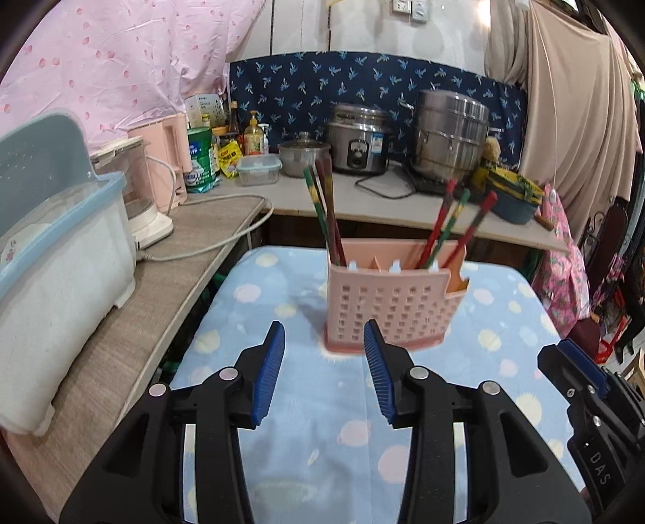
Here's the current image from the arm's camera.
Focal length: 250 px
Input: Compute the depth difference, the spot at (239, 116) minus the pink basket at (386, 298).
Output: approximately 72.9 cm
Input: Compute the depth difference, the spot at (402, 152) minus the spot at (448, 130).
Output: approximately 43.4 cm
Input: Compute the depth difference, the spot at (360, 428) minus the spot at (322, 462).
Output: approximately 3.4 cm
Input: how far is it the pink basket at (386, 298) to the spot at (217, 160)
Output: approximately 85.6 cm
